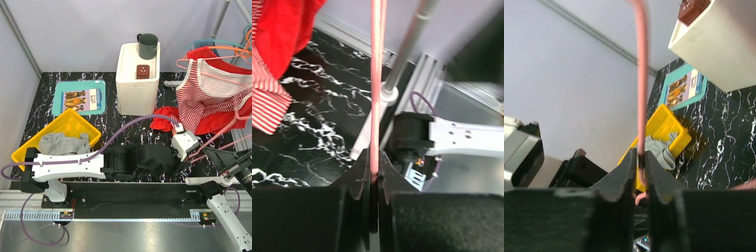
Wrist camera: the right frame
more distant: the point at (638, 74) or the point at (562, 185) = The point at (638, 74)
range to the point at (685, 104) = 82.7 cm
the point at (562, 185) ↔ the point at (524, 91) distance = 80.5 cm
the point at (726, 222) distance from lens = 3.0 cm
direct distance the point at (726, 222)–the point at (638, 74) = 119.0 cm
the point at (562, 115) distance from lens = 94.3 cm
